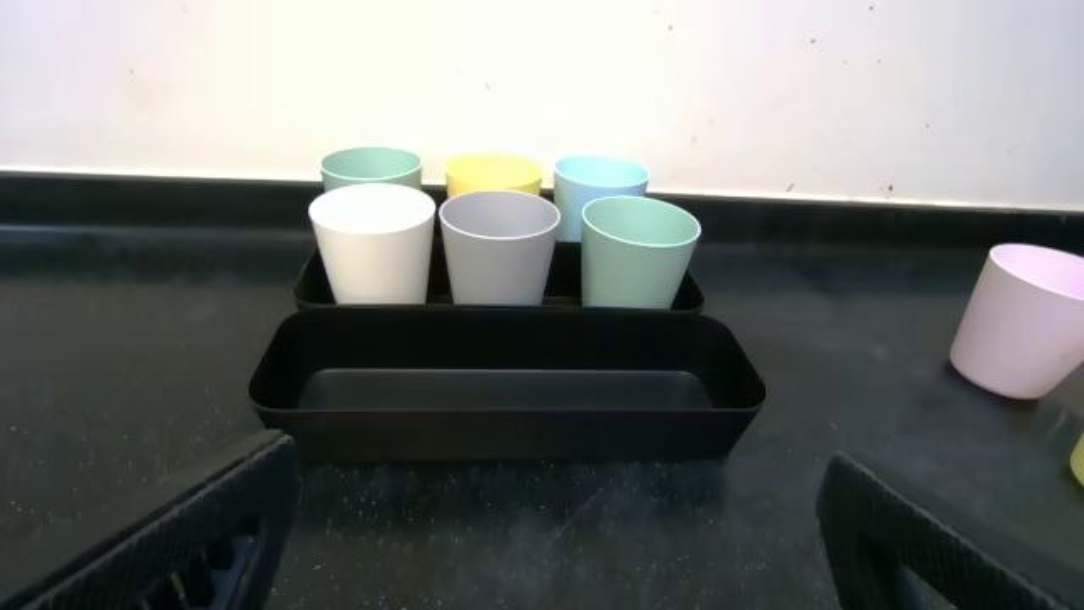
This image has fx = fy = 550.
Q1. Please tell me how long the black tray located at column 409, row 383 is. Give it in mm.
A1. around 271mm

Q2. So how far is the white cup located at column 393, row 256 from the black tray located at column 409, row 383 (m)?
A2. 0.081m

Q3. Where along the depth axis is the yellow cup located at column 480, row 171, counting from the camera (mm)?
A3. Looks like 476mm.

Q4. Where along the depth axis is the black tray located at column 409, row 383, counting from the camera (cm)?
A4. 34.7cm from the camera.

